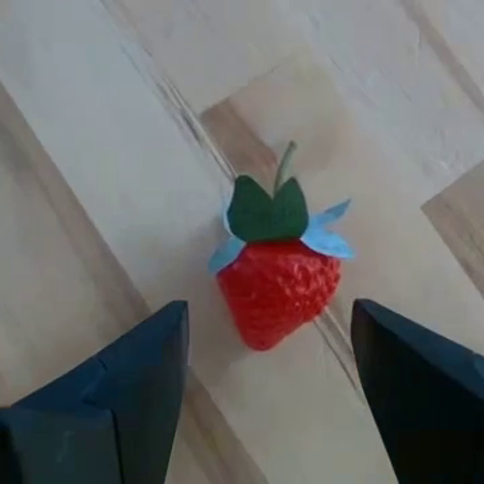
Q: To line the tool tip up with the strawberry at pixel column 274, row 262, do you move up or down in the image? Answer in JSON.
A: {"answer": "up"}
Q: Camera distance of the strawberry at pixel column 274, row 262 in inches? Round it. Answer in JSON.
A: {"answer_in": 4}
